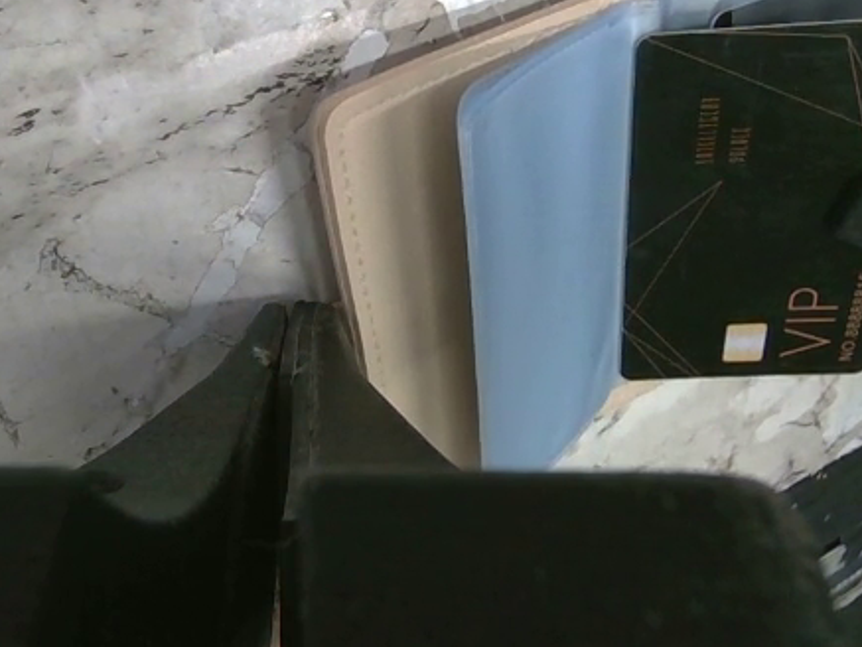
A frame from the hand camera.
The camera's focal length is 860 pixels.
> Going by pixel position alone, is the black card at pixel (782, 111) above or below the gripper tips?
above
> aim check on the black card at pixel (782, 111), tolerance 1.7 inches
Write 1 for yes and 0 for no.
0
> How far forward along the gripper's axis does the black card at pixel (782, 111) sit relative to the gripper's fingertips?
35 millimeters
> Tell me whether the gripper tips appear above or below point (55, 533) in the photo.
above
